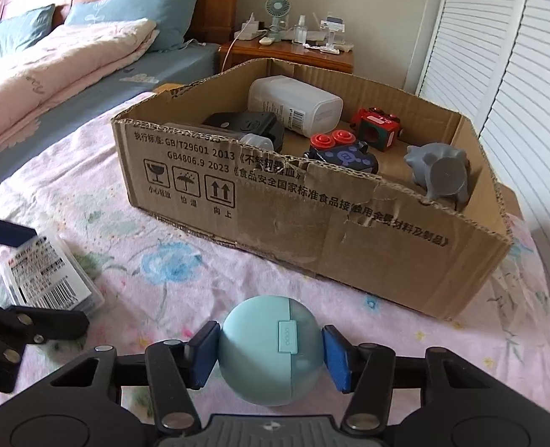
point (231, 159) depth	17 centimetres
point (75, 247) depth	20 centimetres
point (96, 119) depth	36 centimetres
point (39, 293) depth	15 centimetres
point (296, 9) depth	117 centimetres
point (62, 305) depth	15 centimetres
